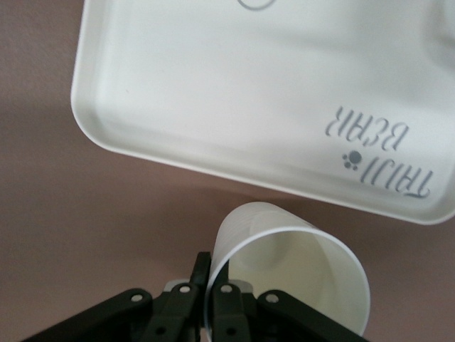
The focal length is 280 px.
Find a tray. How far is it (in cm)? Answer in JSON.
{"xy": [313, 99], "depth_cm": 20.5}
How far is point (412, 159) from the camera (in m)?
0.22
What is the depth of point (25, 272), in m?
0.22
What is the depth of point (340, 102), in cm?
20.7
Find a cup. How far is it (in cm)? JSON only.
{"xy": [274, 251], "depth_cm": 20.4}
